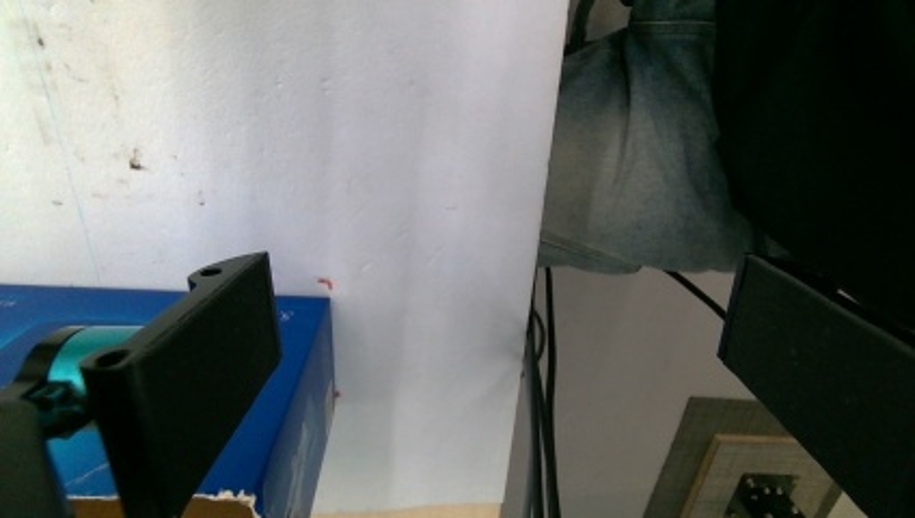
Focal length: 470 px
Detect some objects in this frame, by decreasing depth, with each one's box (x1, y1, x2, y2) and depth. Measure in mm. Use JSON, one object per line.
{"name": "blue cardboard box", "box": [0, 285, 334, 518], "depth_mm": 202}
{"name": "black plastic part", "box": [719, 257, 915, 518], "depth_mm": 90}
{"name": "black plastic part", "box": [80, 253, 281, 518], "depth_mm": 81}

